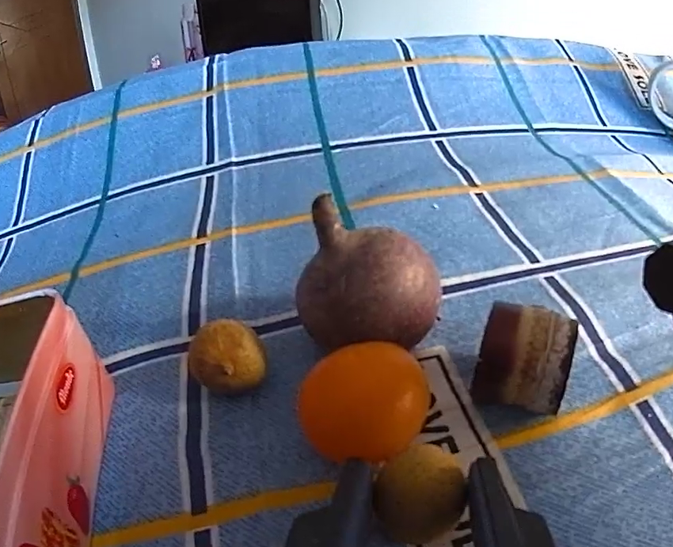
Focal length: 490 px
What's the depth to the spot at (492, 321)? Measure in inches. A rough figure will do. 6 inches
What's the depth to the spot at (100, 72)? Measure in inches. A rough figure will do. 143 inches
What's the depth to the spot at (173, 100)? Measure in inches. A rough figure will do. 14 inches
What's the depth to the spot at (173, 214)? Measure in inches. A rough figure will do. 11 inches
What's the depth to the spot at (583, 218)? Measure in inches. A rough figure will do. 10 inches
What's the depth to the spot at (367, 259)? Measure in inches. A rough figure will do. 6 inches
